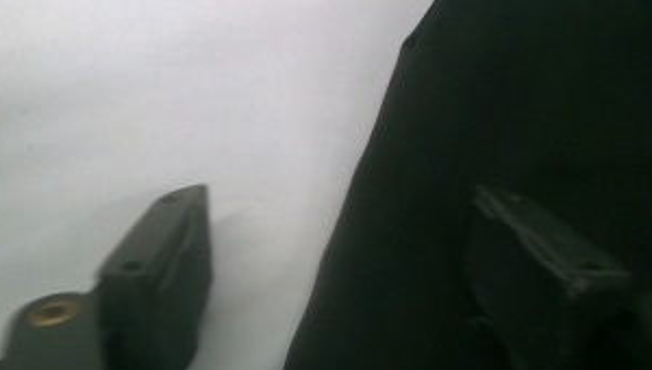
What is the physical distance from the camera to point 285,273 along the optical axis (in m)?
0.108

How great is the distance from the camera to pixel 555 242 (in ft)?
0.254

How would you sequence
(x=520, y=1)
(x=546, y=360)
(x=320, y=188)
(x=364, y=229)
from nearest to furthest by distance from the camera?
(x=546, y=360), (x=364, y=229), (x=320, y=188), (x=520, y=1)

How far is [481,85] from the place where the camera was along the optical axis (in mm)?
129

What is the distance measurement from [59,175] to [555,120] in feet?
0.416

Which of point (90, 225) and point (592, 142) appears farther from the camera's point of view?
point (592, 142)

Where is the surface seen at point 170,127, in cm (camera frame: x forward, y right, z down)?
(12.0, -4.1, -1.5)

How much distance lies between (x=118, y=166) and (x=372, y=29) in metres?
0.085

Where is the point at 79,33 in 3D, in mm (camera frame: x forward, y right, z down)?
(129, -70, -43)

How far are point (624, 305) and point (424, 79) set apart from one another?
0.075 m

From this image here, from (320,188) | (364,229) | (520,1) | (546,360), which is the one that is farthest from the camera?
(520,1)

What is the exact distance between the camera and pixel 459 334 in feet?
0.301

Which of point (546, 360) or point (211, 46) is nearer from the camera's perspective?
point (546, 360)

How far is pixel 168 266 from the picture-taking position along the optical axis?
0.230 feet

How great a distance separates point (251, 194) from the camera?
4.55 inches

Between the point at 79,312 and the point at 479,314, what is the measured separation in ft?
0.235

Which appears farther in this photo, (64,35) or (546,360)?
(64,35)

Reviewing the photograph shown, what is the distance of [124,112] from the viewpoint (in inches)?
4.73

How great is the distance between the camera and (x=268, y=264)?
10.8 centimetres

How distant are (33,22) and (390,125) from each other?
104 mm

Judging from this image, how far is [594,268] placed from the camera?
7.0 cm

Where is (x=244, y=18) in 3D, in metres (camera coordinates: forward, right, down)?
(0.141, -0.025, -0.050)

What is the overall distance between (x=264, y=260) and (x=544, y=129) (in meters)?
0.079
